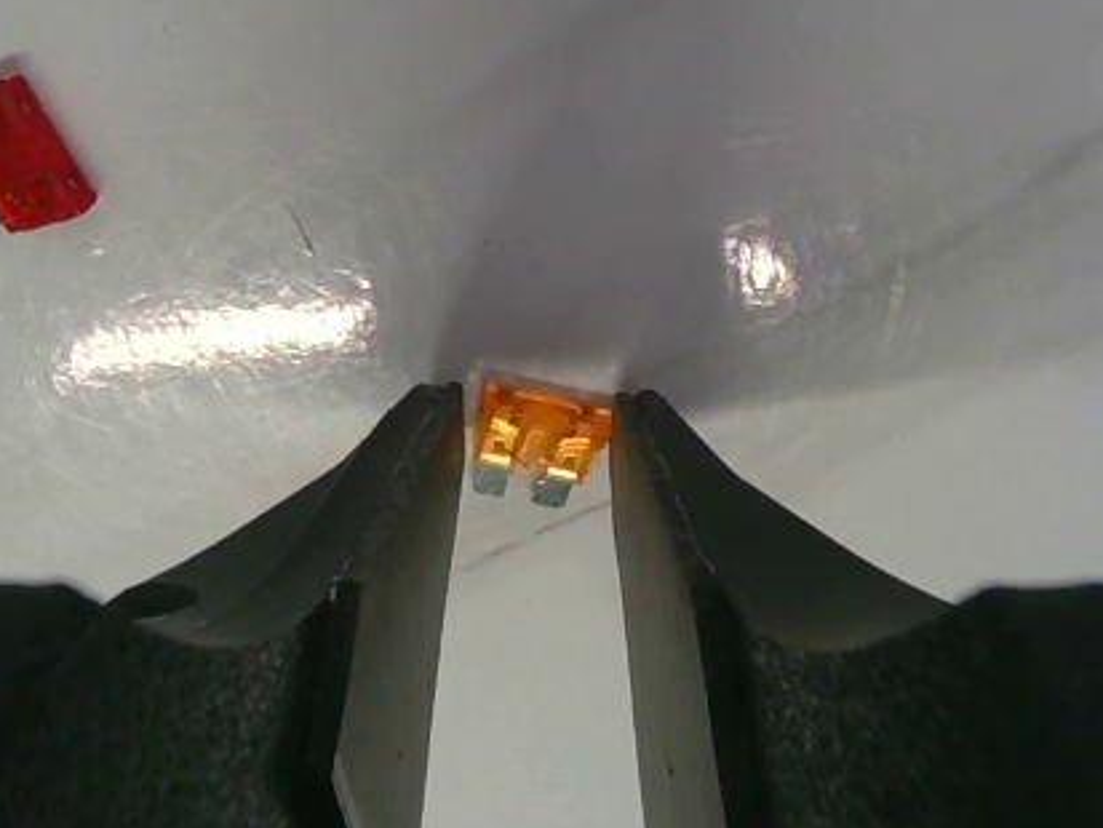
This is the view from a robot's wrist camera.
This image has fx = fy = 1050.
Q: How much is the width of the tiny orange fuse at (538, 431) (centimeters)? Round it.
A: 2 cm
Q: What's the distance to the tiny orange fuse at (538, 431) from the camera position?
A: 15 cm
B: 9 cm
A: A
